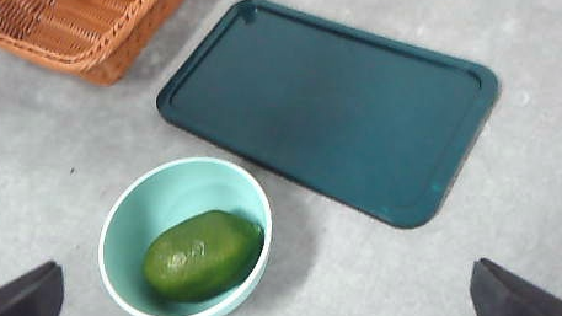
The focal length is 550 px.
the tray at <331, 107> sideways distance from gripper	5.5 centimetres to the right.
fingertip plane to the tray at <331, 107>	34.7 centimetres.
